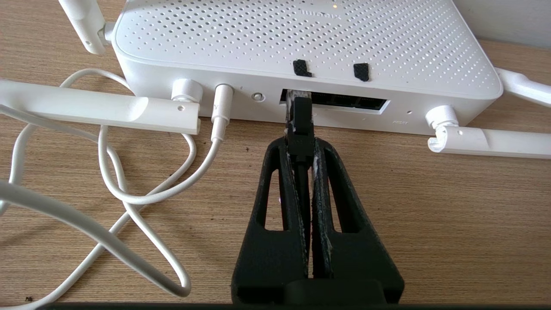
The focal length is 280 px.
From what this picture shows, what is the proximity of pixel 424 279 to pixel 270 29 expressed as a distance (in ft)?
0.458

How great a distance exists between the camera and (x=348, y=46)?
5.61 inches

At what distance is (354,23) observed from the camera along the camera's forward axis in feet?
0.503

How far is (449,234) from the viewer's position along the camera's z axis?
0.136 m

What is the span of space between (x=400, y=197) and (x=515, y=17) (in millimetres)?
214

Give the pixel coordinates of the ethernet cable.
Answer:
(299,125)

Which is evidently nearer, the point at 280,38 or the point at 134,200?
the point at 134,200

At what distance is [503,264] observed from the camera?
5.21 inches

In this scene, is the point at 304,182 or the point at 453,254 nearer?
the point at 304,182

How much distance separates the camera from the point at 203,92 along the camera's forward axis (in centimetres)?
13.5

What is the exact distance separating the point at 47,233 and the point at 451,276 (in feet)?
0.572

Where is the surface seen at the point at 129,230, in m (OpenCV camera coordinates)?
(-0.062, 0.030, 0.115)

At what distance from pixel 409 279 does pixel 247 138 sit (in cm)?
10.1

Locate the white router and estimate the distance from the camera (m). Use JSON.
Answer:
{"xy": [301, 42], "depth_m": 0.139}

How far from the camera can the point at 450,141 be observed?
134 millimetres

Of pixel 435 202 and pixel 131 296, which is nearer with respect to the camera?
pixel 131 296

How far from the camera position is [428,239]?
0.437ft

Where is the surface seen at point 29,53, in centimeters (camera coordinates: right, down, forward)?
(-14.2, -6.0, 15.6)

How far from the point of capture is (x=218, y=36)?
0.133 metres
